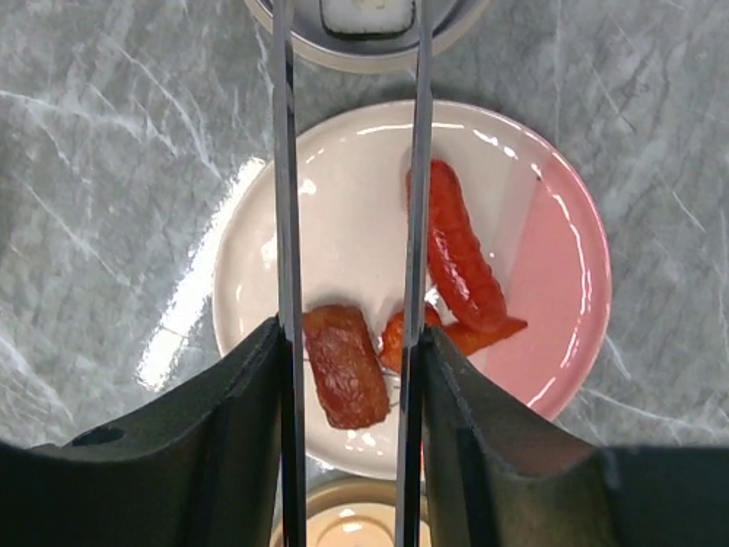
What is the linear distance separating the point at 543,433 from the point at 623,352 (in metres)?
0.280

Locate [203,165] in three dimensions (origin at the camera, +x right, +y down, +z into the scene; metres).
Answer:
(-0.081, -0.054, 0.288)

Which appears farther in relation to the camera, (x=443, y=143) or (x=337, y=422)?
(x=337, y=422)

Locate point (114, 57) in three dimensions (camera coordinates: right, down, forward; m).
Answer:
(-0.119, -0.103, 0.272)

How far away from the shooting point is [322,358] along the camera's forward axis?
0.291 m

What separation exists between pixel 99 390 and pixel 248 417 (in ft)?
0.854

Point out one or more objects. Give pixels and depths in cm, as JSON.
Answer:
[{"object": "brown-red sausage", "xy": [346, 372], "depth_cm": 29.4}, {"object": "long red sausage", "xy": [462, 248], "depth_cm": 27.3}, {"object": "pink-and-cream plate", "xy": [557, 277], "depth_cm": 30.3}]

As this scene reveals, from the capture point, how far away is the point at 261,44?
0.896 feet

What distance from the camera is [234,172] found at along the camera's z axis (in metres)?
0.289

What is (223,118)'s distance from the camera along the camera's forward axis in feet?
0.925

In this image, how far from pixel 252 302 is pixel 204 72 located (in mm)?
117

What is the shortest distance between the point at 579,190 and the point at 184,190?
0.200 metres

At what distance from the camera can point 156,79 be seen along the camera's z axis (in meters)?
0.276

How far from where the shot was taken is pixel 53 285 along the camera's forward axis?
0.990ft

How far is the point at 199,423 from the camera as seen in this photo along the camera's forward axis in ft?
0.265

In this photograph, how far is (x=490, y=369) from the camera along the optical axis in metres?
0.317

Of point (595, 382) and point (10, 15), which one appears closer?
point (10, 15)
